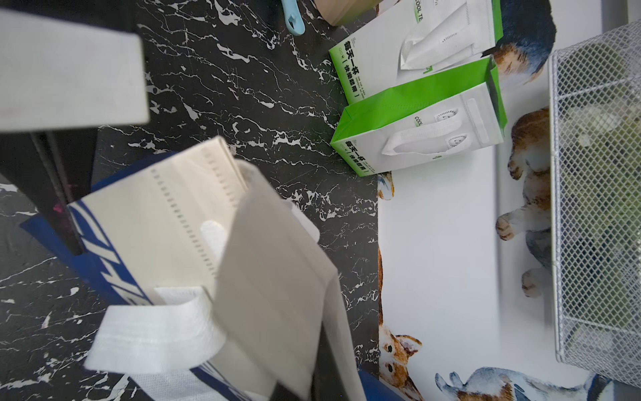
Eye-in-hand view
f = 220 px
more remote of the spot at (287,53) and the spot at (77,341)	The spot at (287,53).
the spot at (527,146) depth	0.40m.
distance from camera to the spot at (368,104)	0.44m.
camera range to the spot at (528,287)	0.40m.
depth reading for the spot at (522,203)	0.41m.
the spot at (528,287) distance from the spot at (368,104)	0.43m.
distance from camera to the spot at (323,142)	0.46m.
